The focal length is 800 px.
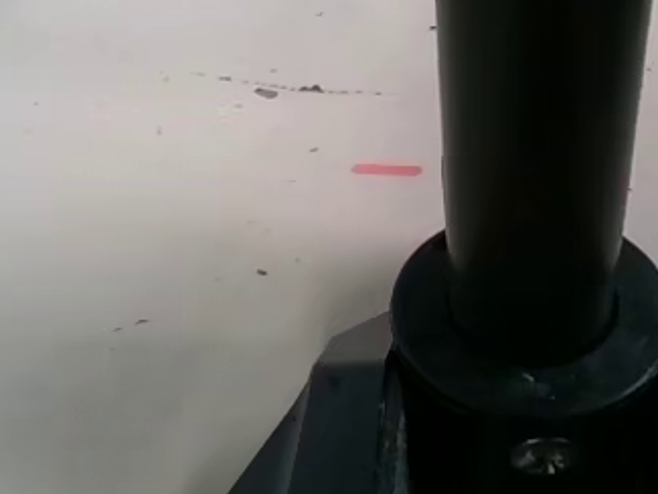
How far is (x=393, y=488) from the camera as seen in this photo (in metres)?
0.065

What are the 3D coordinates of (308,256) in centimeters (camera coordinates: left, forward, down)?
(0.3, 11.6, 0.1)

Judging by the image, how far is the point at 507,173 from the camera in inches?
2.45

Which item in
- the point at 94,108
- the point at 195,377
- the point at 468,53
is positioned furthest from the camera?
the point at 94,108

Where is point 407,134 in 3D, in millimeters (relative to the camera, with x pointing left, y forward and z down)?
(-13, 134, -19)

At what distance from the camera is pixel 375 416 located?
2.72 inches

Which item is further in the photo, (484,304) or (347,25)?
(347,25)

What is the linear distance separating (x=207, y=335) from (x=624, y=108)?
2.64 inches

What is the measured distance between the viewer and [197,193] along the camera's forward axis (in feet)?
0.420

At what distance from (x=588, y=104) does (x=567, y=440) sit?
0.100 ft

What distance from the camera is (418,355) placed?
7.4 cm

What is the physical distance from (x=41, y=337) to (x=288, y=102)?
0.186 ft

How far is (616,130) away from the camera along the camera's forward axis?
0.198ft

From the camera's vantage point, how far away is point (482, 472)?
0.075m

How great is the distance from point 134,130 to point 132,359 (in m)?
0.048

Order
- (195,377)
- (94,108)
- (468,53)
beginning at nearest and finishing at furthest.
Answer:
(468,53) → (195,377) → (94,108)

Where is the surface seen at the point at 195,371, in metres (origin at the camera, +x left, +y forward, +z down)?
(0.017, 0.106, 0.016)

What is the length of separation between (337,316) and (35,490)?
0.134ft

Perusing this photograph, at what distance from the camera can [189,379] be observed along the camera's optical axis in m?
0.105

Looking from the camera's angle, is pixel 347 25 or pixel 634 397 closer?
pixel 634 397

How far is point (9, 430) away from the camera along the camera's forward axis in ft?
0.337

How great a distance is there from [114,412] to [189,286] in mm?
21

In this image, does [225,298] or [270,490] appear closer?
[270,490]
